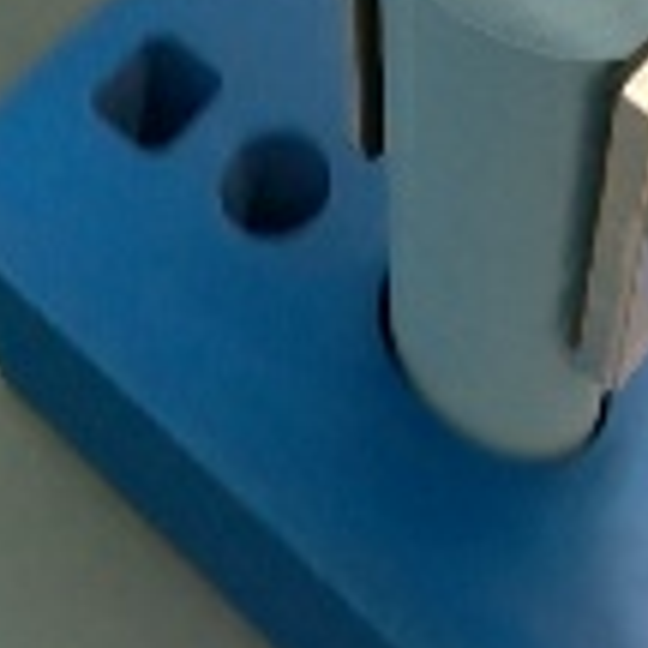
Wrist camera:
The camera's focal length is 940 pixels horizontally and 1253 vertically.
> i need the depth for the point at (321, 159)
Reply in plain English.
The distance from the camera to the point at (321, 159) is 19.3 cm.
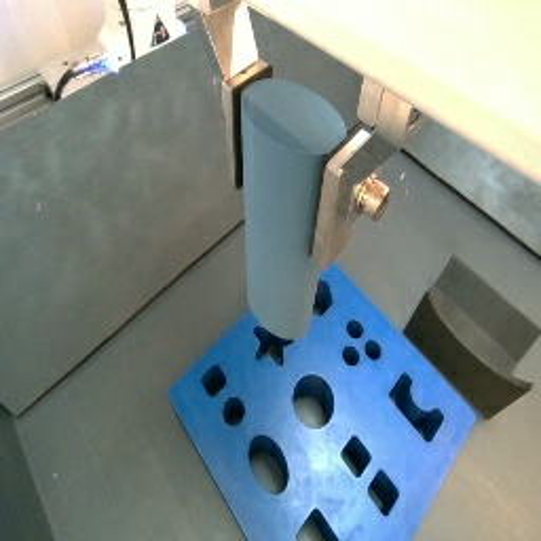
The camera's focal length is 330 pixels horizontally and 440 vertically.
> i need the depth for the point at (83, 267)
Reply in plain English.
The distance from the camera to the point at (83, 267) is 39.2 cm.
